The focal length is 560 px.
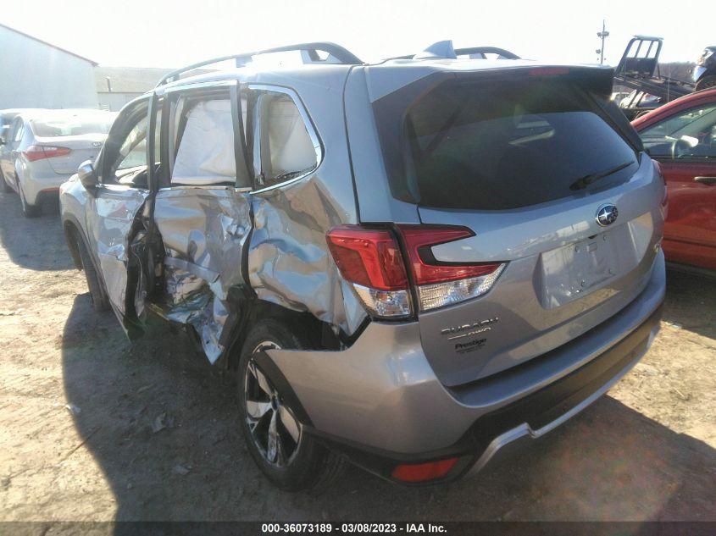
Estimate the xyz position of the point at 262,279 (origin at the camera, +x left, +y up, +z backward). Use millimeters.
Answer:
(399, -49, -2326)

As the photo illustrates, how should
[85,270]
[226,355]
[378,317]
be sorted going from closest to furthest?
1. [378,317]
2. [226,355]
3. [85,270]

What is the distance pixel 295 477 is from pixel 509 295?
1201 millimetres

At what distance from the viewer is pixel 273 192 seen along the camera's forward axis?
90.1 inches

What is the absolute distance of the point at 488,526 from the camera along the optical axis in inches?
89.7

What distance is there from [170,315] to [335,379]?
1670mm

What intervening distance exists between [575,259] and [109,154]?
337 cm

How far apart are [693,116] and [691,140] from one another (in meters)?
0.24

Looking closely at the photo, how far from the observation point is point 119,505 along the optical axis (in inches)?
99.6

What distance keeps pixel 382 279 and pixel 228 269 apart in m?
1.12

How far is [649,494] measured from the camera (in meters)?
2.36

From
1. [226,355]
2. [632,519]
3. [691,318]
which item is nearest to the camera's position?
[632,519]

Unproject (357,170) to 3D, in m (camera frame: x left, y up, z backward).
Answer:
(0.00, 0.33, -1.88)

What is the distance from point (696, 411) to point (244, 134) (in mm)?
2673

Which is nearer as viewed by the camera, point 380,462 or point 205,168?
point 380,462

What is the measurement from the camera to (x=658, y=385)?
315cm

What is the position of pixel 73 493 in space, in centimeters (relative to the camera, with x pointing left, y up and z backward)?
(134, -106, -262)

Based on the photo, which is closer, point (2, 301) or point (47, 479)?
point (47, 479)

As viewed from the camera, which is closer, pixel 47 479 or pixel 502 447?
pixel 502 447

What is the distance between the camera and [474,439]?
1.86 metres

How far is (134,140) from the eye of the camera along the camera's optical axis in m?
3.92

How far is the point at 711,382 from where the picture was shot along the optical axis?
3.16m

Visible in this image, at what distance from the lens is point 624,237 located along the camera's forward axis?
2.26m
